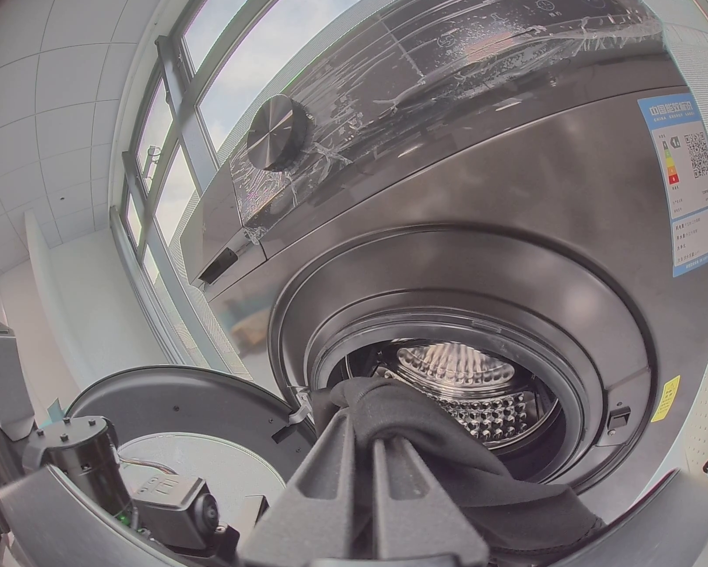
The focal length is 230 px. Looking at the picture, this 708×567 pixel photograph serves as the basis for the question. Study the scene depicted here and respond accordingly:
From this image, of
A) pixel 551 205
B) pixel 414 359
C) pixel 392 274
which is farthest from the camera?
pixel 414 359

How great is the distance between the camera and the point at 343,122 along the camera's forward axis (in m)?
0.128

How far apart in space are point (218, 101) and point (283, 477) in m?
1.724

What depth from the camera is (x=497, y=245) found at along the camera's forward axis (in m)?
0.124

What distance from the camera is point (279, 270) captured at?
21.7 centimetres

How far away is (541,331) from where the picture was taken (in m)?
0.131

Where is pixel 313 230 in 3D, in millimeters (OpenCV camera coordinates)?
(-32, -42, 178)

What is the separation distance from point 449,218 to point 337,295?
117mm

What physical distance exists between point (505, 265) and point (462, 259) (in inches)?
1.11

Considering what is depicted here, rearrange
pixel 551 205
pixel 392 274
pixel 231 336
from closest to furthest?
pixel 551 205 → pixel 392 274 → pixel 231 336

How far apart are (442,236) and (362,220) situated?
0.180 ft

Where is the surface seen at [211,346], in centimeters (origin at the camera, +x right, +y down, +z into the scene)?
(-156.4, 68.1, 219.9)

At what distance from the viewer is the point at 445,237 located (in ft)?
0.450

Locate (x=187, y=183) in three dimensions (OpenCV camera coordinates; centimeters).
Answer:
(-123.7, -75.1, 138.6)

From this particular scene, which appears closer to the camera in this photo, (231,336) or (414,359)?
(231,336)

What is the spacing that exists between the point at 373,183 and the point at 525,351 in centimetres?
15.9

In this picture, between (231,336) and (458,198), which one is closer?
(458,198)

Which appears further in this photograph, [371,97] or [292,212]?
[292,212]

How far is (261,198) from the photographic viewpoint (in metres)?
0.183

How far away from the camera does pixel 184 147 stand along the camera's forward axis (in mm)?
1053

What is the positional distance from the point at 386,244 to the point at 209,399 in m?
0.283

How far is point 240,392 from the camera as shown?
266mm

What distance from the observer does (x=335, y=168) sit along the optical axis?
0.145 metres
